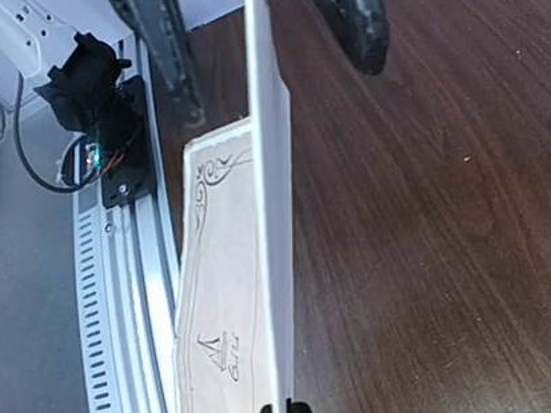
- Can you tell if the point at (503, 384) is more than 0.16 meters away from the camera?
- Yes.
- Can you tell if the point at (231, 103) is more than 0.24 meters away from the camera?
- Yes.
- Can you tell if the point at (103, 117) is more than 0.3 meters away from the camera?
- Yes.
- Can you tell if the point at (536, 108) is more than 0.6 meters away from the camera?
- No.
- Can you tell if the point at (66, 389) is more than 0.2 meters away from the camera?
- Yes.
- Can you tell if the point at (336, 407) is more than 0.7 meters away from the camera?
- No.
